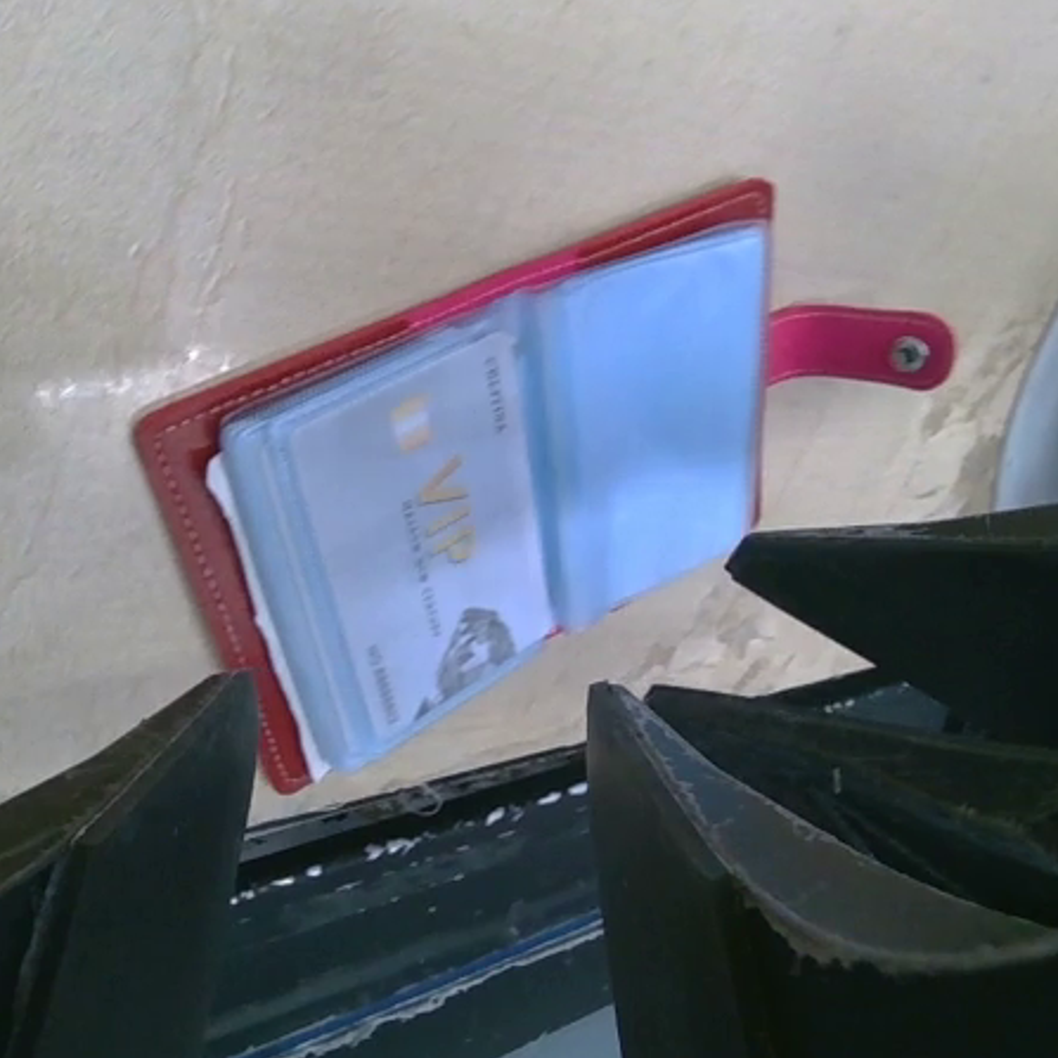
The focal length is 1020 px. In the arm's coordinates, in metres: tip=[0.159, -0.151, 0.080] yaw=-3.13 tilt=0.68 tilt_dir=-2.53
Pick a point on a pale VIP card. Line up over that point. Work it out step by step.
Pale VIP card: pixel (410, 462)
Going straight down, the gripper lands at: (242, 526)
Offset right in the picture ~ 0.038 m
Offset up in the picture ~ 0.005 m
Picture right, in the arm's axes = (cos(yaw), sin(yaw)) = (cos(-3.13), sin(-3.13)) = (-1.000, -0.012)
Picture up, in the arm's axes = (-sin(yaw), cos(yaw)) = (0.012, -1.000)
Move = offset right * picture right + offset up * picture up = 0.038 * (-1.000, -0.012) + 0.005 * (0.012, -1.000) = (-0.038, -0.005) m
Goal = tip + move = (0.159, -0.151) + (-0.038, -0.005) = (0.121, -0.156) m
Distance to move = sqrt((-0.038)**2 + (-0.005)**2) = 0.038 m
Lined up before the move (within 0.02 m)? 0.038 >= 0.02, so no
